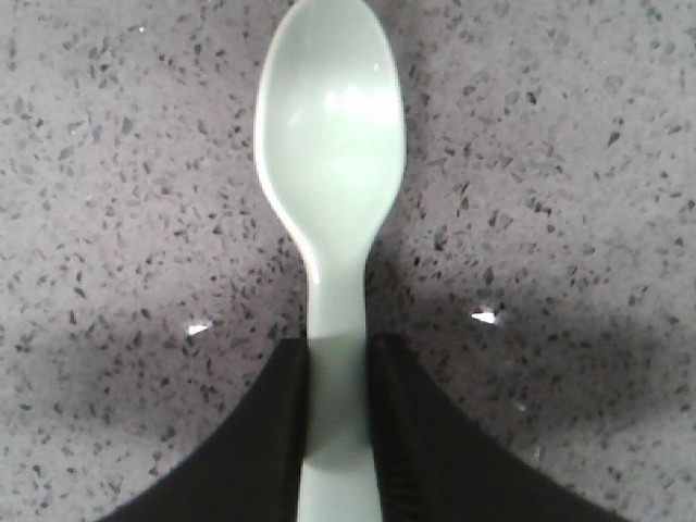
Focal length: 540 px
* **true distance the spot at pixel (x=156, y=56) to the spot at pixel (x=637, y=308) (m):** 0.132
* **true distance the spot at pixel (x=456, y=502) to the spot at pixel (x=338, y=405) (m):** 0.048
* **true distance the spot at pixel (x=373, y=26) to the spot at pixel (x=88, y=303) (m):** 0.096
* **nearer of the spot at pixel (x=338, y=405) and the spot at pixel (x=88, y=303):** spot at pixel (x=338, y=405)
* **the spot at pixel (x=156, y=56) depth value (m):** 0.133
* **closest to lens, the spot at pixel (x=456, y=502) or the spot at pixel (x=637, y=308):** spot at pixel (x=456, y=502)
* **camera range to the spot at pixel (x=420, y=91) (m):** 0.131
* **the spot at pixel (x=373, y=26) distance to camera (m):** 0.118
